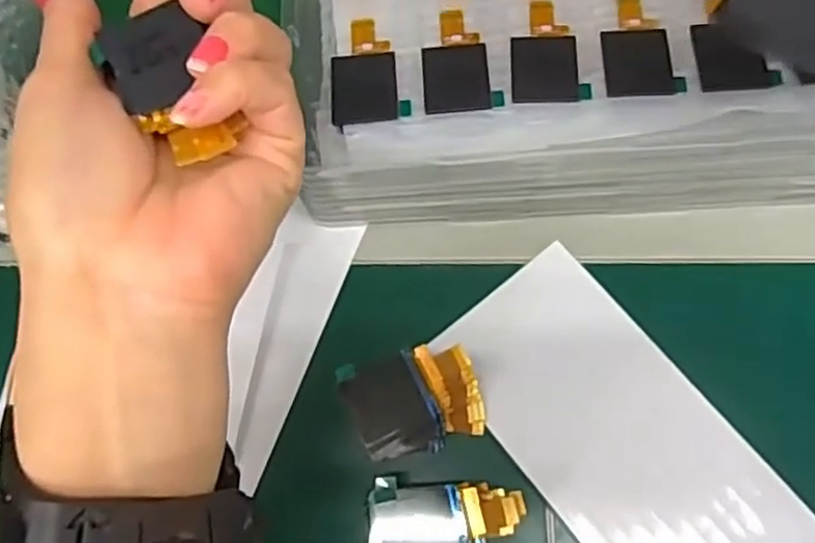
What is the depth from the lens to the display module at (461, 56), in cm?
30.7
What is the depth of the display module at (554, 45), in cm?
30.6
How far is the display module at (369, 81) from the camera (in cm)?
30.8
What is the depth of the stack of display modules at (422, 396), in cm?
31.1
